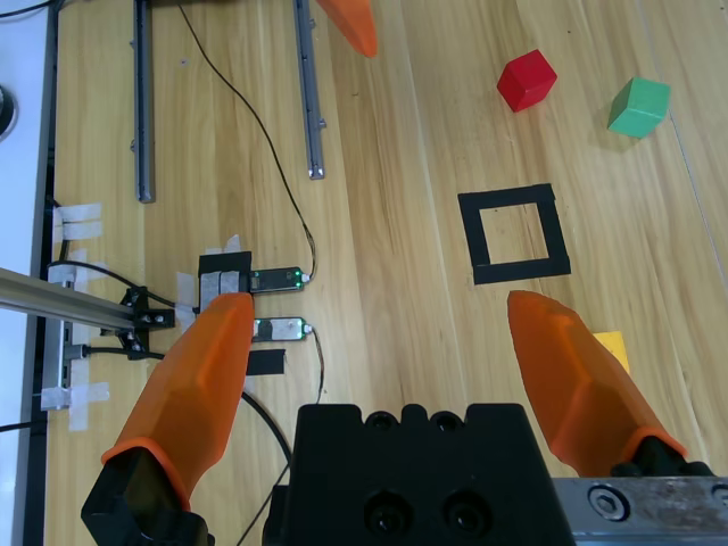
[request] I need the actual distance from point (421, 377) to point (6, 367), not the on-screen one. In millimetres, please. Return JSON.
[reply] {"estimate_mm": 423}
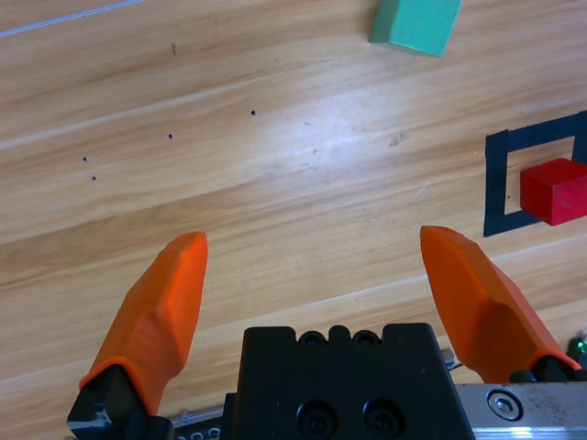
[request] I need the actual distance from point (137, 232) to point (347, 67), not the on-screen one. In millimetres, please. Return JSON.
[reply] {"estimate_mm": 220}
